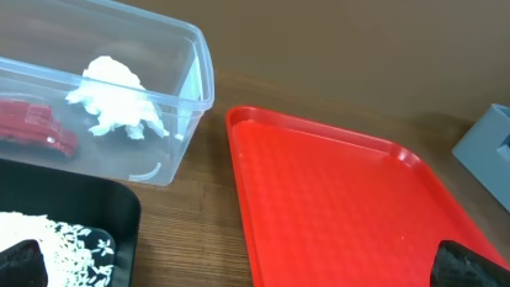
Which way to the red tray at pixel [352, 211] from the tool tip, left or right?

right

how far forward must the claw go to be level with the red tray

27.5 centimeters

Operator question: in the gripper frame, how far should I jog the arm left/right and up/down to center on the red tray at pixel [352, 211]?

11.9 centimeters right, 20.8 centimeters down

